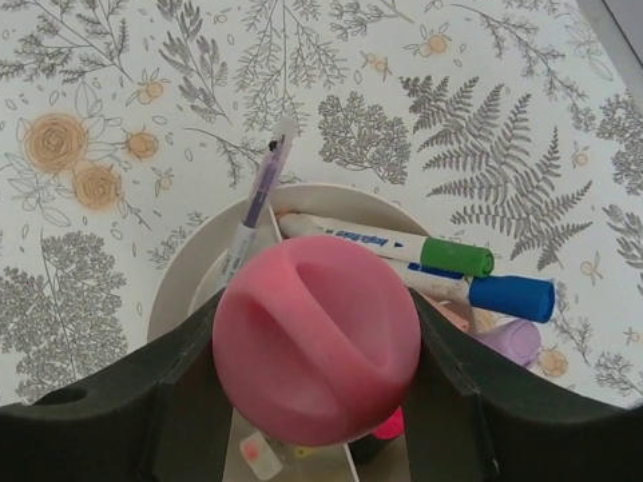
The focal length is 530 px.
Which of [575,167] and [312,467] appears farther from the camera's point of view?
[575,167]

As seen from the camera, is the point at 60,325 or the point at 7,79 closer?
the point at 60,325

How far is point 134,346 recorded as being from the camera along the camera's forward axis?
32.0 centimetres

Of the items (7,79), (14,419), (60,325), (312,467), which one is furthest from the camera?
(7,79)

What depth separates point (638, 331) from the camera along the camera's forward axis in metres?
0.334

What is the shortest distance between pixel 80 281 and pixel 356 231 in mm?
181

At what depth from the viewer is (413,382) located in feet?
0.365

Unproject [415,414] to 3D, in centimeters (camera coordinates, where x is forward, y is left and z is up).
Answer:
(11.2, -2.0, -3.7)

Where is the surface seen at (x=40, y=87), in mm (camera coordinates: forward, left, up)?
(341, 184, 101)

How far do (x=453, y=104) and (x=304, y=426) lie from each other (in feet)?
0.959

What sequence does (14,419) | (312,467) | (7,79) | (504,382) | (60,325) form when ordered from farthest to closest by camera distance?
(7,79), (60,325), (312,467), (504,382), (14,419)

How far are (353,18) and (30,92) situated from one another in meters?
0.221

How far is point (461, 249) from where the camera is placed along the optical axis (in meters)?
0.220

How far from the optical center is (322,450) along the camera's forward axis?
249 millimetres

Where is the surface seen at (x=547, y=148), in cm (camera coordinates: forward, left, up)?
(34.9, -15.2, 6.2)

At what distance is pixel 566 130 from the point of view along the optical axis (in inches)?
13.85

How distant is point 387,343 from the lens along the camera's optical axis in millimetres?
109

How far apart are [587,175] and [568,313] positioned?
93mm

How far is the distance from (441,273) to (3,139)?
11.39 inches

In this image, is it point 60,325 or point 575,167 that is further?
point 575,167

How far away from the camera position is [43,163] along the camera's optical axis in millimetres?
334

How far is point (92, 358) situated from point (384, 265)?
25.7cm

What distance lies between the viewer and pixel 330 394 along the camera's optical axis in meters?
0.105
